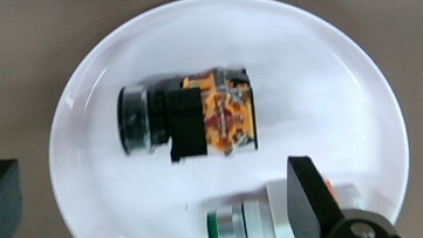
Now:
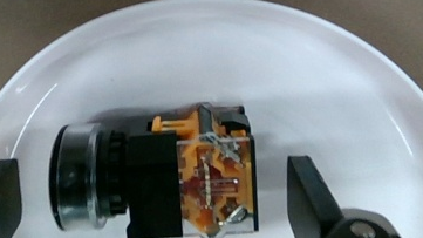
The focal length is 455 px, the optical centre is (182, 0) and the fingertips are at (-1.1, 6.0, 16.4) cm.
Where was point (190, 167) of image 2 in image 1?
[211, 109]
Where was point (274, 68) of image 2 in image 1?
[265, 40]
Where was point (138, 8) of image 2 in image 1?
[166, 6]
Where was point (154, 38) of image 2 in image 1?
[179, 24]
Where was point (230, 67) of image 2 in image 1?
[234, 41]
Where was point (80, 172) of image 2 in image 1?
[138, 116]
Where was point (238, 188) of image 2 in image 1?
[243, 122]
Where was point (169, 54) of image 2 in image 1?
[192, 34]
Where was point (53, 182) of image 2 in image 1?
[121, 123]
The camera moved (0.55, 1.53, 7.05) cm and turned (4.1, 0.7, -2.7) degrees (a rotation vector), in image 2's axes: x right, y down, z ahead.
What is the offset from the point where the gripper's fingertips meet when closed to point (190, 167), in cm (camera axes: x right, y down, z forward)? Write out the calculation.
Match in image 1: (211, 109)
Lens distortion: small
Corrected for the turn = (211, 109) rotated by (-4.1, -0.7, 2.7) degrees = (200, 145)
Parallax in y = 145 - 167 = -22 px
Pixels from centre = 145 - 0 = 145 px
Depth = (focal length · move down - pixels from centre · move ahead) / parallax = (455 · 1.53 - 145 · 7.05) / (-22) = (696.15 - 1022.25) / (-22) = -326.1 / (-22) = 14.8 cm
Right of the camera = (x - centre x) · depth / focal length = (190 - 182) · 14.8 / 455 = 0.3 cm
Down from the camera = (y - centre y) · depth / focal length = (167 - 0) · 14.8 / 455 = 5.4 cm
From the fingertips = (right, down, depth) - fingertips = (0.3, 5.4, 14.8) - (-1.1, 6.0, 16.4) = (1.4, -0.6, -1.6) cm
Between the fingers? yes
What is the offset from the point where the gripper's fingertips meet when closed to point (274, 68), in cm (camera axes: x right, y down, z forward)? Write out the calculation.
Match in image 1: (265, 40)
Lens distortion: small
Corrected for the turn = (265, 40) rotated by (-4.1, -0.7, 2.7) degrees = (257, 77)
Parallax in x = 257 - 274 = -17 px
Pixels from centre = 257 - 182 = 75 px
Depth = (focal length · move right - pixels from centre · move ahead) / parallax = (455 · 0.55 - 75 · 7.05) / (-17) = (250.25 - 528.75) / (-17) = -278.5 / (-17) = 16.4 cm
Right of the camera = (x - centre x) · depth / focal length = (274 - 182) · 16.4 / 455 = 3.3 cm
Down from the camera = (y - centre y) · depth / focal length = (68 - 0) · 16.4 / 455 = 2.5 cm
From the fingertips = (right, down, depth) - fingertips = (3.3, 2.5, 16.4) - (-1.1, 6.0, 16.4) = (4.4, -3.5, 0.0) cm
Between the fingers? no
